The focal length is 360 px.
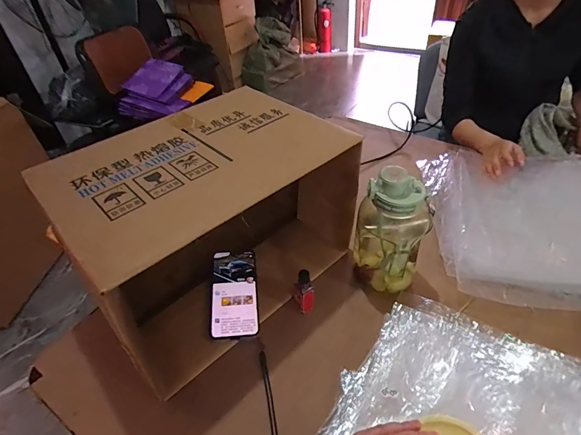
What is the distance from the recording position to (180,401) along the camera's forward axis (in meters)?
0.491

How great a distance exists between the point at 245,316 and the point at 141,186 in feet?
0.828

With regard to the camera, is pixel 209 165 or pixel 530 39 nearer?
pixel 209 165

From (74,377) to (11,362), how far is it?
42.96 inches

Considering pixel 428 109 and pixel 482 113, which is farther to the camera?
pixel 428 109

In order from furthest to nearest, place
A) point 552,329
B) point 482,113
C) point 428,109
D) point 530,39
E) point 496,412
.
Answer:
point 428,109, point 482,113, point 530,39, point 552,329, point 496,412

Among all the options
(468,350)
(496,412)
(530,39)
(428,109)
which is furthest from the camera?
(428,109)

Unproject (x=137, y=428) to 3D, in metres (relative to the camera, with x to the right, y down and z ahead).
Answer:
(-0.200, 0.276, 0.465)

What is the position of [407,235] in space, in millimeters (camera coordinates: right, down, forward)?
(176, 28, 536)

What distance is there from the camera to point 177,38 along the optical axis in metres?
2.445

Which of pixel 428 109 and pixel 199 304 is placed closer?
pixel 199 304

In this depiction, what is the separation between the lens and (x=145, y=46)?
173.7 centimetres

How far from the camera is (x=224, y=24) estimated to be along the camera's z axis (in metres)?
2.463

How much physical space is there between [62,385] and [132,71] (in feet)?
5.144

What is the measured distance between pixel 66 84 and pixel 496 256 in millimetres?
1697

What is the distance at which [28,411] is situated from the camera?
3.847ft

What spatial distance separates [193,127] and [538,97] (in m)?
0.976

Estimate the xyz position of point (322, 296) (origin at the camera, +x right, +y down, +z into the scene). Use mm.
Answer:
(54, 133, 593)

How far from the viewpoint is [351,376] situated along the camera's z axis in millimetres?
490

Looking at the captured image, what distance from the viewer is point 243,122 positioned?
562 millimetres

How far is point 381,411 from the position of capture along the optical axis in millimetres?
451

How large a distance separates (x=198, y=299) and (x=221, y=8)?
7.934 feet

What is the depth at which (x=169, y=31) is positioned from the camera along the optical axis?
92.43 inches
